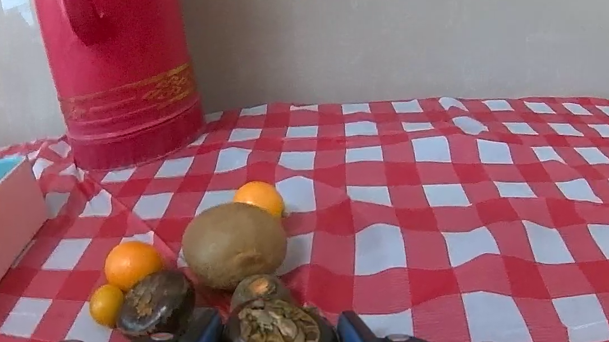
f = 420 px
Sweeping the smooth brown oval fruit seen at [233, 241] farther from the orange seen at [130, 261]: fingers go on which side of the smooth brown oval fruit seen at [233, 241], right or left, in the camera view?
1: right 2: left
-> 2
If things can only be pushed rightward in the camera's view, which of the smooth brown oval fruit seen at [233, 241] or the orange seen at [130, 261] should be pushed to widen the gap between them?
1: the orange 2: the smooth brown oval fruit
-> 2
